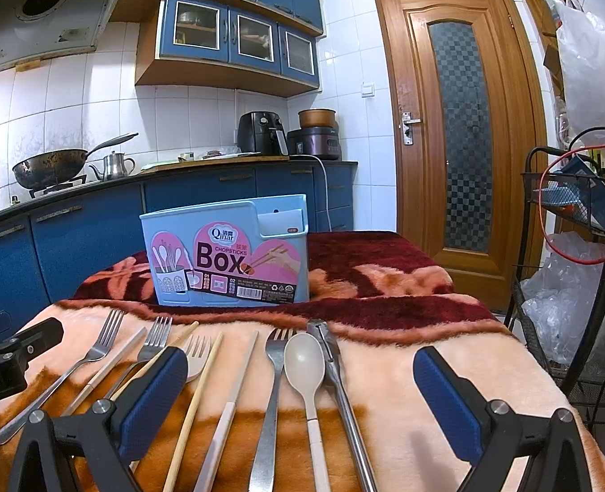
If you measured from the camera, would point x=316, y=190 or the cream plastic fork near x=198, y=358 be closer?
the cream plastic fork near x=198, y=358
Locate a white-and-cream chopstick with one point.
x=222, y=425
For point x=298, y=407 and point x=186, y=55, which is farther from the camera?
point x=186, y=55
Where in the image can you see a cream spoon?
x=305, y=367
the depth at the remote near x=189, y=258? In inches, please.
can't see any remote
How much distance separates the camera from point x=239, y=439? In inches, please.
approximately 4.7 inches
